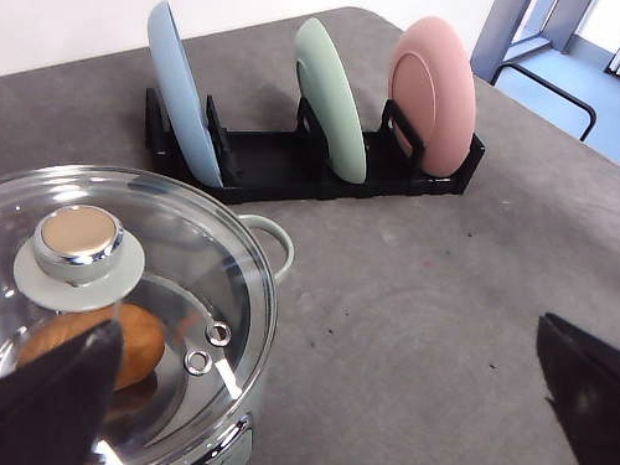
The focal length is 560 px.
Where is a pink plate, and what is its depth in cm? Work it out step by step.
Location: (433, 88)
Edges: (408, 30), (465, 157)
Size in the image = sqrt((465 - 408)^2 + (157 - 30)^2) = 139 px
Actual size: about 16.9 cm
Distance = focal length * actual size / size in the image = 560 * 16.9 / 139 = 68.1 cm
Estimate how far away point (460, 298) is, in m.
0.624
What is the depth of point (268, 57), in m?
0.939
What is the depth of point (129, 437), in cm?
39.7
